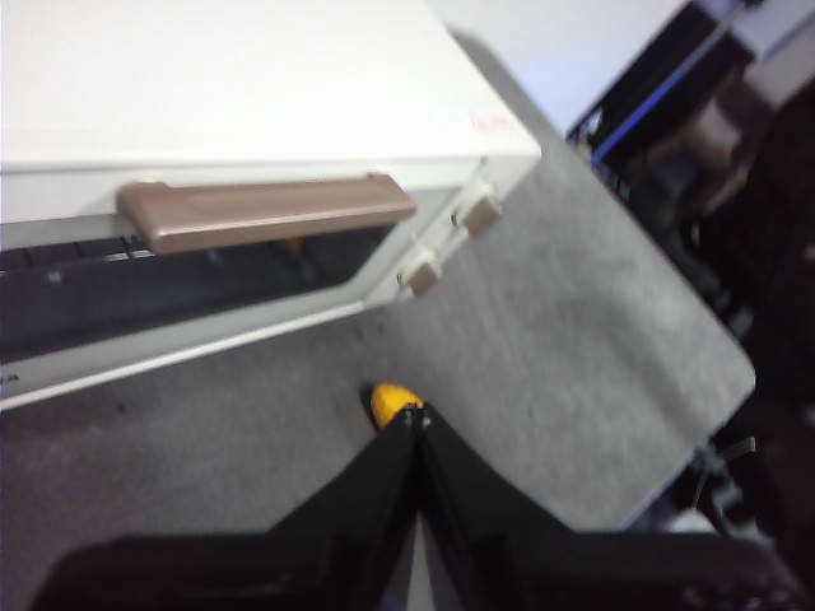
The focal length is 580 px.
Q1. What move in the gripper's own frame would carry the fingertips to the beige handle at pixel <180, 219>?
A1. 8.5 centimetres left; 2.8 centimetres up; 9.8 centimetres forward

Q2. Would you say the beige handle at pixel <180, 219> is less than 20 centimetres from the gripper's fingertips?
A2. yes

